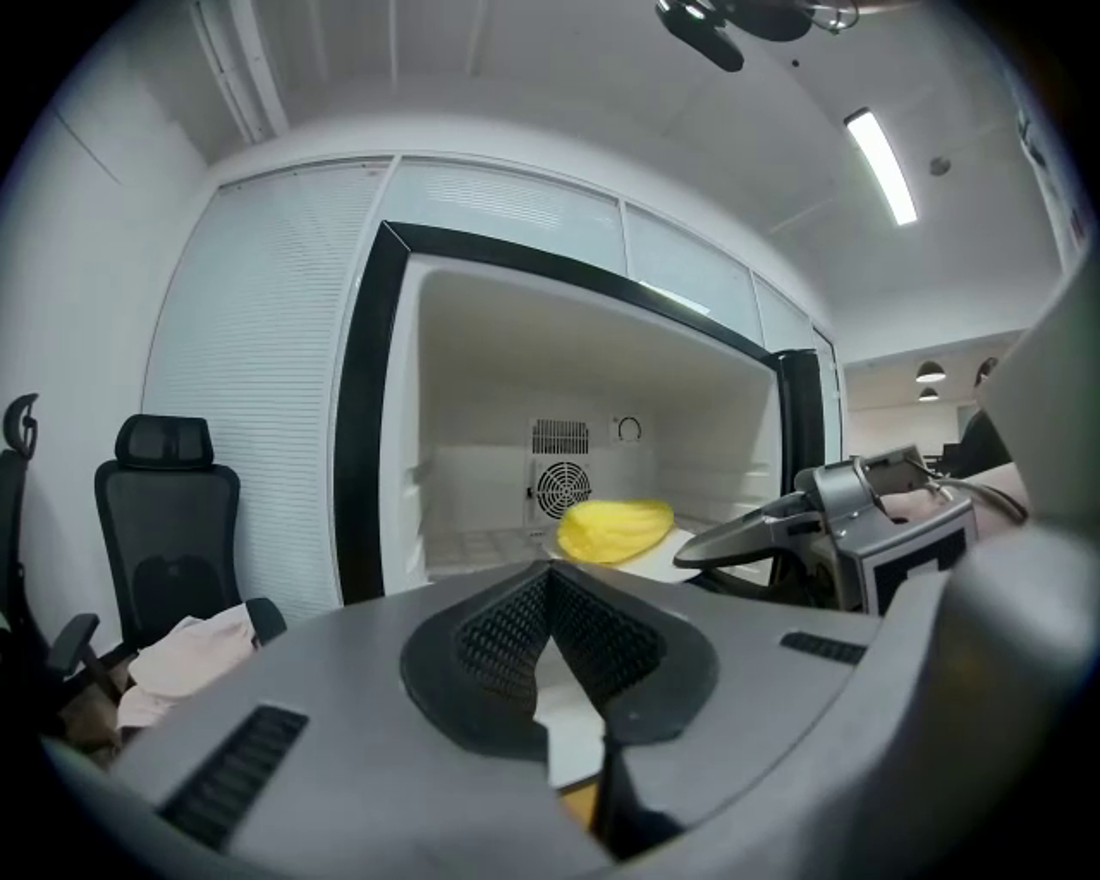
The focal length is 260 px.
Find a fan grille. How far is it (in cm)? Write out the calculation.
Location: (562, 487)
Edges: (539, 502), (584, 471)
Apparent size = √((584 − 539)² + (502 − 471)²) = 55 px
Actual size ≈ 7.9 cm
Distance from the camera = focal length × actual size / apparent size = 260 × 7.9 / 55 = 37.3 cm
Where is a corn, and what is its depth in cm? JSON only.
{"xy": [609, 533], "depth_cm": 19.8}
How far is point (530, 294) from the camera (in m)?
0.134
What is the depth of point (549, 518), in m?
0.348
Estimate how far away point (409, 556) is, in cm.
11.9
